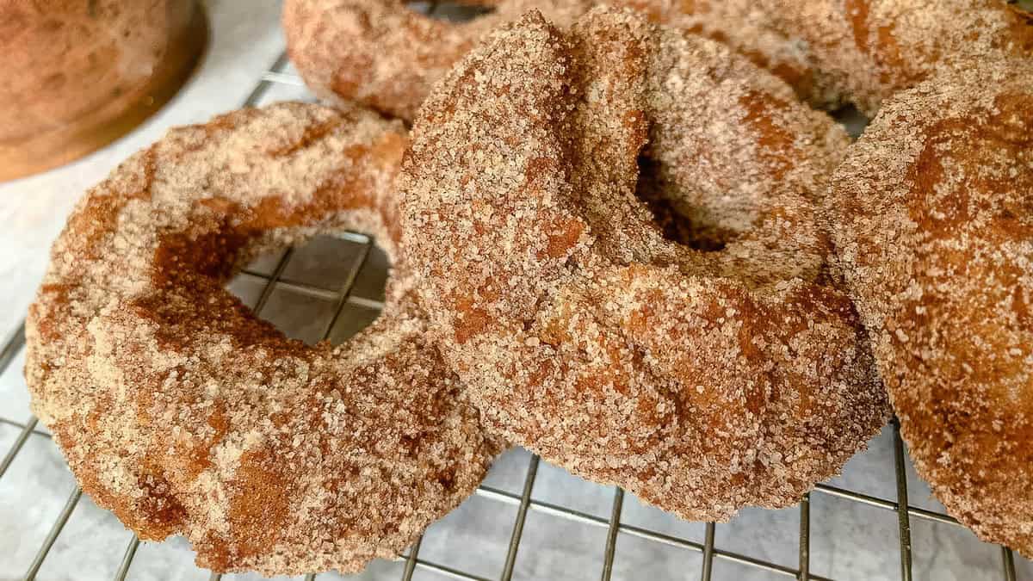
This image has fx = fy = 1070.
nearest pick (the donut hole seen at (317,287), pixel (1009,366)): pixel (1009,366)
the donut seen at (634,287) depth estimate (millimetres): 152
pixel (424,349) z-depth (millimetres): 169
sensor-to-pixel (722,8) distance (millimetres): 202
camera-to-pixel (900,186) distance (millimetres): 154
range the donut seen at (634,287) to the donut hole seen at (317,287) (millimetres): 82
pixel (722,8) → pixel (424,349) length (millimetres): 89
